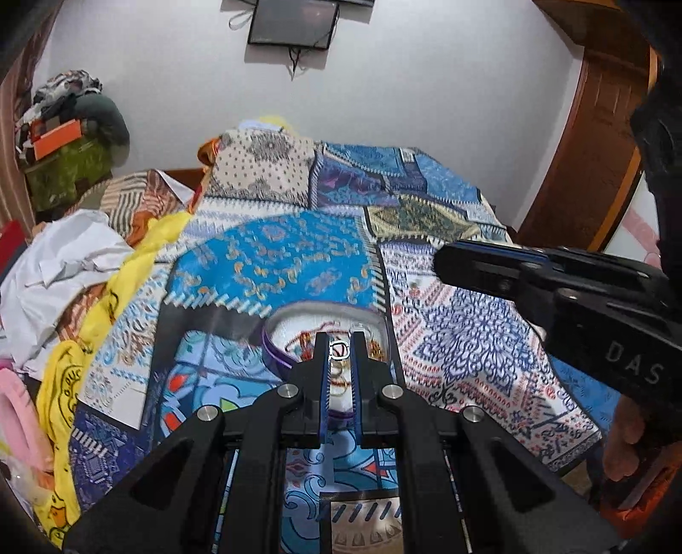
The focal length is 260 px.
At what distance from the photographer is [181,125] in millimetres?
1050

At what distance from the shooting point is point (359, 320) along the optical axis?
0.717 ft

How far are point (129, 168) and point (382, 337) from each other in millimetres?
1734

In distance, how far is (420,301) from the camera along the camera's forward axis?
285mm

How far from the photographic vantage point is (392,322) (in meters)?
0.26

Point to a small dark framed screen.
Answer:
(294,21)

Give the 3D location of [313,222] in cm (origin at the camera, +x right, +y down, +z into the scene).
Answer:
(-4.2, -7.8, 38.9)

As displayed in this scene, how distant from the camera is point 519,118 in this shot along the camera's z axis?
1.30 metres

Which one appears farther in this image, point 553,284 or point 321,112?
point 321,112

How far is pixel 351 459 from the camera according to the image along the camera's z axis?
0.476 ft

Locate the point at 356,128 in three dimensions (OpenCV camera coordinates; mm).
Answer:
(78, -815, 1300)

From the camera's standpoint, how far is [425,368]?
0.21 metres

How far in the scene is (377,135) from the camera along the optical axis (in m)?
1.35

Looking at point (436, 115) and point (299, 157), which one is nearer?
point (299, 157)

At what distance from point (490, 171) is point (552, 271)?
78.63 inches

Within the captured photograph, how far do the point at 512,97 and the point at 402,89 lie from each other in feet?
2.79

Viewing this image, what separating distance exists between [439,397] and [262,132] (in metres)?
0.61
